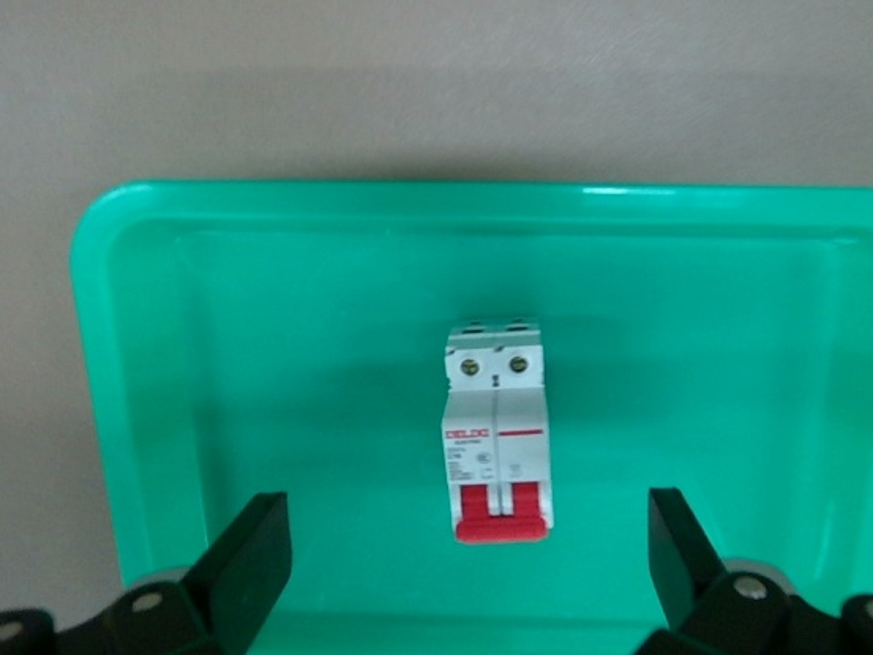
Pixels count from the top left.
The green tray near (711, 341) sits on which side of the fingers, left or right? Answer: Going by the photo, right.
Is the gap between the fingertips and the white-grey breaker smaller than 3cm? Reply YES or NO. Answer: NO.
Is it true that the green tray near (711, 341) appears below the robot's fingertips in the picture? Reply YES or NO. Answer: NO.
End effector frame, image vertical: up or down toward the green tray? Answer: Shift up, then it points at the green tray.
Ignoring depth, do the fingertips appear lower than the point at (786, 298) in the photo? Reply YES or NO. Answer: YES.
